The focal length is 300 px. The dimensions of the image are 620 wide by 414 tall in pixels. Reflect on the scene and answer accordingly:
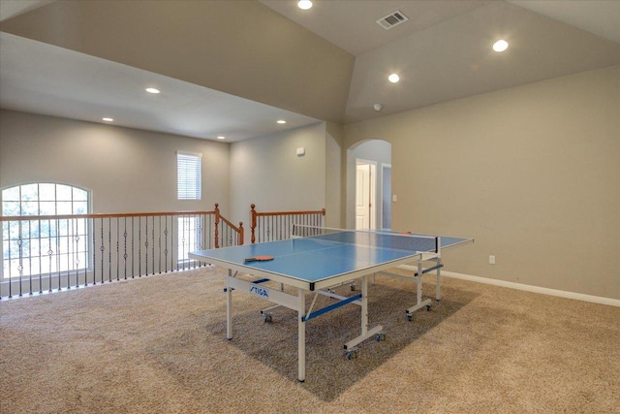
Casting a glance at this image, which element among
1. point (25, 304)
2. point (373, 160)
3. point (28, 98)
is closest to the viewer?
point (25, 304)

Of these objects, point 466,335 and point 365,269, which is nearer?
point 365,269

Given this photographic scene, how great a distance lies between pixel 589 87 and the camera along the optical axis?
367 centimetres

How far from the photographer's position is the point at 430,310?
3.39 m

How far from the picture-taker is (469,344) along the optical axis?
260 cm

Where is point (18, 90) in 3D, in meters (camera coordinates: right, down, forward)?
(-3.97, -1.58, 4.14)

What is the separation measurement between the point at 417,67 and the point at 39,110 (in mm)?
6076

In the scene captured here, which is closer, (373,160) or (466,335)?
(466,335)

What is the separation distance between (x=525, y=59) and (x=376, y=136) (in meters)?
2.47

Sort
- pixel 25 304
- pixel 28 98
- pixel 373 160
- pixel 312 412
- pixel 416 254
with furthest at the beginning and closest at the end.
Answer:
pixel 373 160, pixel 28 98, pixel 25 304, pixel 416 254, pixel 312 412

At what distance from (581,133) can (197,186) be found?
722 centimetres

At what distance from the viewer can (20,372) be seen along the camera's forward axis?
216 cm

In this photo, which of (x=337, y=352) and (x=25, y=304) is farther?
(x=25, y=304)

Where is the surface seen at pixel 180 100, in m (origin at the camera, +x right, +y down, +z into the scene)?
(-1.99, -1.64, 4.67)

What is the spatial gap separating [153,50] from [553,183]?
5.11m

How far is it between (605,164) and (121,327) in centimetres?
559

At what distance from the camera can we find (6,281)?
5148 mm

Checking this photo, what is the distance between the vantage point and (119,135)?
20.5ft

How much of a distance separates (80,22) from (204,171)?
484cm

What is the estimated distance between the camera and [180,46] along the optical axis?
3439 mm

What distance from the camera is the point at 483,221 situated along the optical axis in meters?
4.50

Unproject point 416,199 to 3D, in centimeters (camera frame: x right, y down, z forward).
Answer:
(182, -13, 522)

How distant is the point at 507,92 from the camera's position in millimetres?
4254
